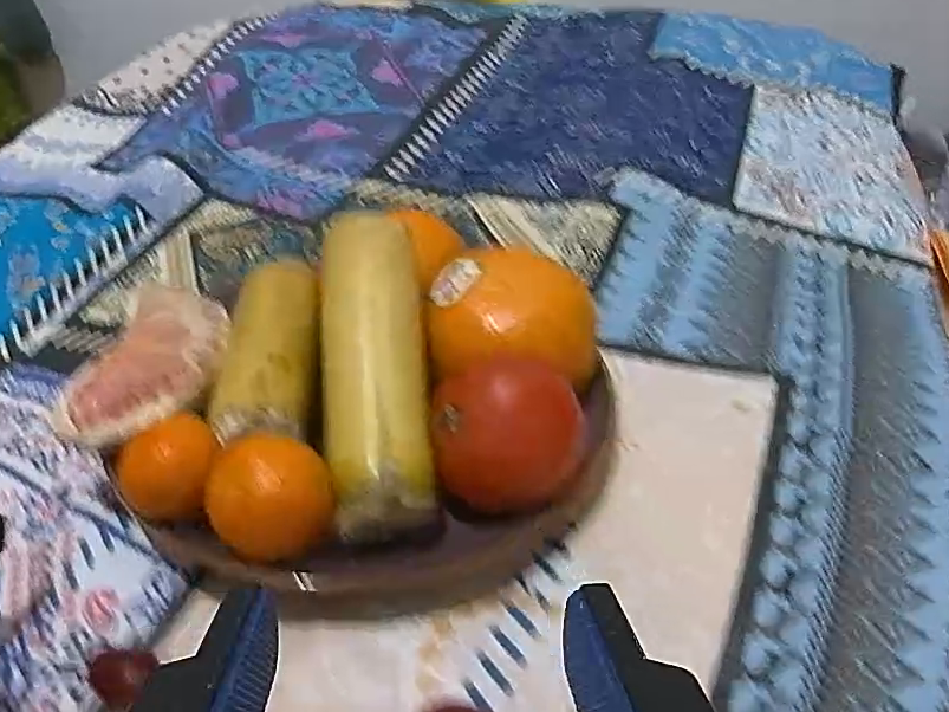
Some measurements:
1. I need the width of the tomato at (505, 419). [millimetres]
46 millimetres
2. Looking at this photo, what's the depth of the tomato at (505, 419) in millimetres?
214 millimetres
